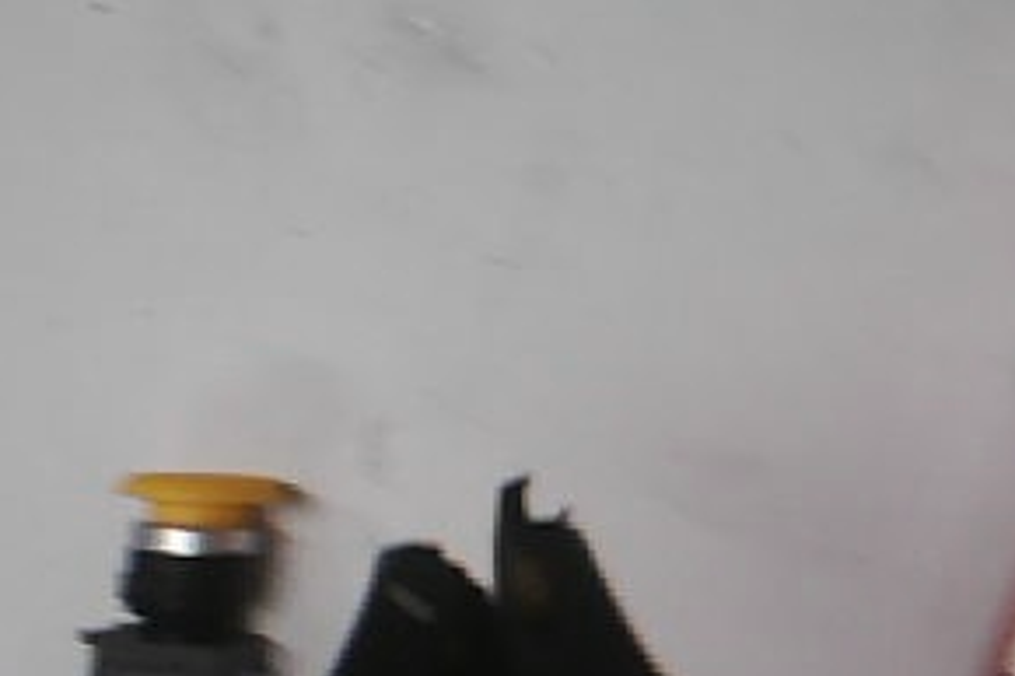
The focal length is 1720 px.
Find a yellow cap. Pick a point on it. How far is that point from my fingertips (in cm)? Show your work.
Where the fingertips would meet: at (498, 674), depth ≈ 11.7 cm
Yellow cap: at (180, 502), depth ≈ 39.7 cm
Forward = object depth - fingertip depth = 39.7 - 11.7 = 28.0 cm
Right of the fingertips ≈ -6.6 cm
Down from the fingertips ≈ 3.7 cm
Distance = √(forward² + right² + down²) = √(28.0² + (-6.6)² + 3.7²) = 29.0 cm
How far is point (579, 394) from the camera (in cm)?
40.6
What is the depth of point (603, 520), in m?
0.40
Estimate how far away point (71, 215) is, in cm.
44.6
